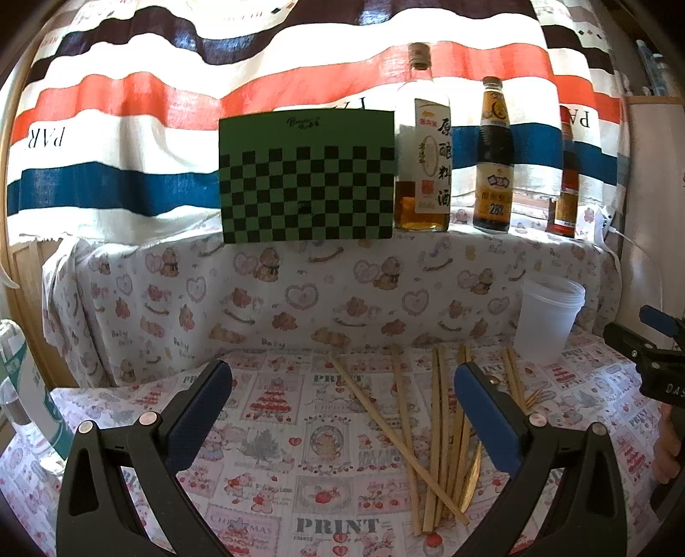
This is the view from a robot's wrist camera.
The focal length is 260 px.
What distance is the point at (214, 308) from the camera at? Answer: The point at (214, 308) sits about 28.8 cm away.
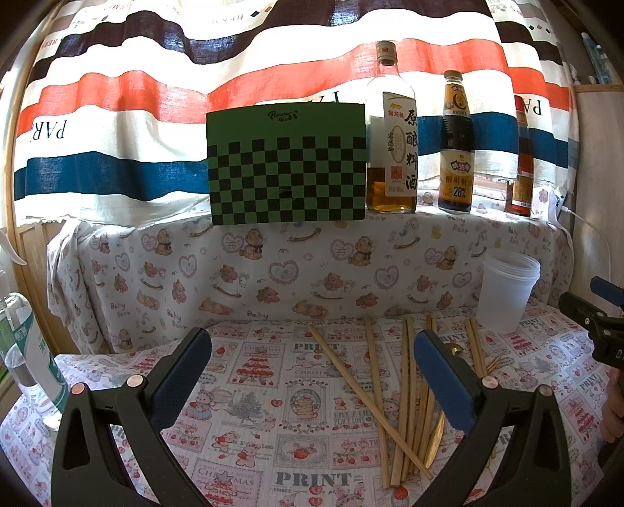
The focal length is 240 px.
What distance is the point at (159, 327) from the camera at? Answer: The point at (159, 327) sits about 32.5 cm away.
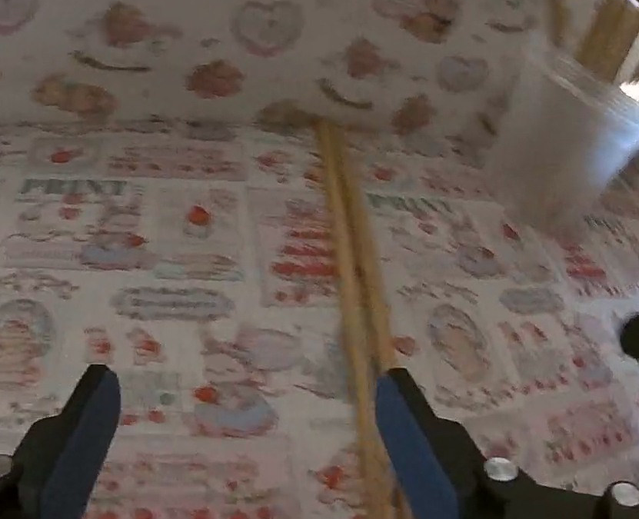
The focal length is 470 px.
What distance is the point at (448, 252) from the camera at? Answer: The point at (448, 252) sits about 23.5 cm away.
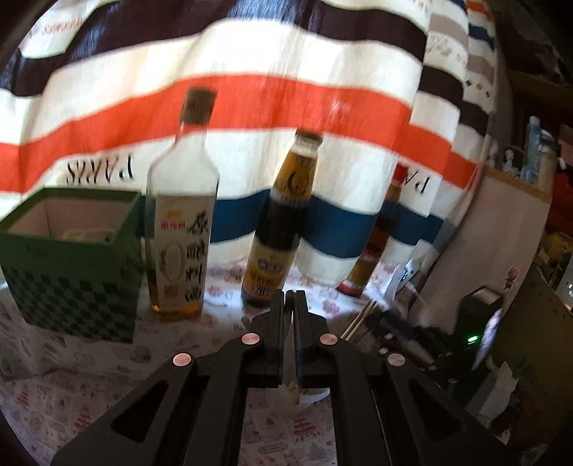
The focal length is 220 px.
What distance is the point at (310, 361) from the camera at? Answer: The point at (310, 361) sits about 7.3 cm away.
